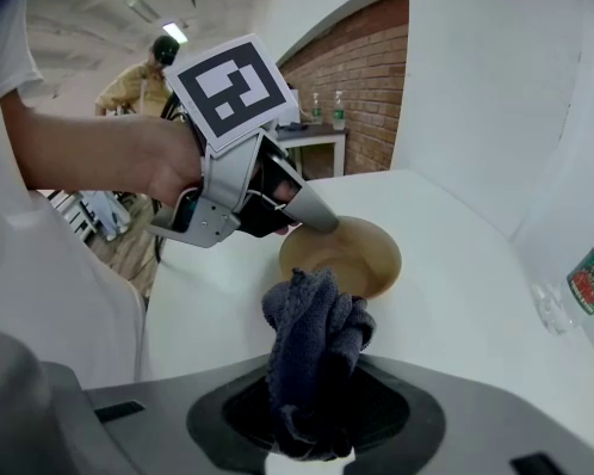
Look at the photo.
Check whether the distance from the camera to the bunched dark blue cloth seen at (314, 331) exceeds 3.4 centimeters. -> Yes.
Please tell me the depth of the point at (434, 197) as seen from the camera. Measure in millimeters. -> 319 millimeters.
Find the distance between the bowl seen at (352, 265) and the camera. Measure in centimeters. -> 19.1 centimeters.
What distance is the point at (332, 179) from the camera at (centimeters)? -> 40.2 centimeters.
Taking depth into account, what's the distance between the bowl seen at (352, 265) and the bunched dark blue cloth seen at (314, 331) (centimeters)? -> 12.7 centimeters.
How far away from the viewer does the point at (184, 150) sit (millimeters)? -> 122 millimeters.
